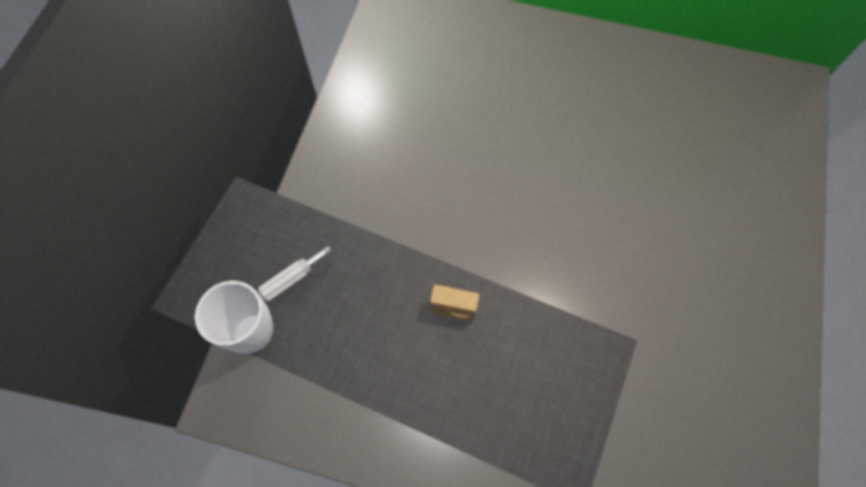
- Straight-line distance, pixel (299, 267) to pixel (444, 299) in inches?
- 8.4 in
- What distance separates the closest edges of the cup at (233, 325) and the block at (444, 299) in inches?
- 8.2 in
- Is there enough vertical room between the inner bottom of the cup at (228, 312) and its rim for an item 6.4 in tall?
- No
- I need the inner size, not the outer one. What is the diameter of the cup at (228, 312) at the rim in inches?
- 2.9 in
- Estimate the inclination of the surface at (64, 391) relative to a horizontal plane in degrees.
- 90 degrees
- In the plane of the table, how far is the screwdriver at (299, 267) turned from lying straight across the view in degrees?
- 38 degrees
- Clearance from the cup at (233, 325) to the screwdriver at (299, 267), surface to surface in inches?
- 0.6 in
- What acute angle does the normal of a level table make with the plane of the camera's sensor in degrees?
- 67 degrees
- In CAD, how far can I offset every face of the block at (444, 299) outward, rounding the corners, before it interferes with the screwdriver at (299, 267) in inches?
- 6.4 in
